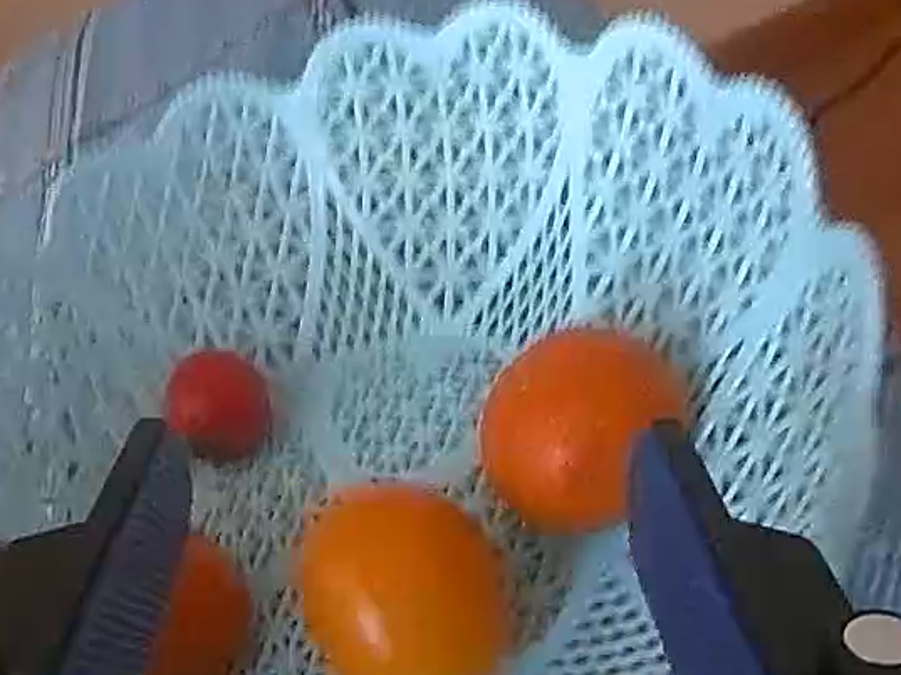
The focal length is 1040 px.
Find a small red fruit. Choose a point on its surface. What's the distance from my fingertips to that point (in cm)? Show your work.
Where the fingertips would meet: pixel (407, 472), depth ≈ 12.9 cm
Small red fruit: pixel (220, 400), depth ≈ 23.5 cm
Ahead = object depth - fingertip depth = 23.5 - 12.9 = 10.6 cm
Right of the fingertips ≈ -4.3 cm
Down from the fingertips ≈ 1.3 cm
Distance = sqrt(ahead^2 + right^2 + down^2) = sqrt(10.6^2 + (-4.3)^2 + 1.3^2) = 11.5 cm
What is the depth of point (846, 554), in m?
0.114
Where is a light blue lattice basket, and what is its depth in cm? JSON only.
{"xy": [378, 225], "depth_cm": 26.3}
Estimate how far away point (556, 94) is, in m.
0.235
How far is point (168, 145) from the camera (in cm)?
26.8
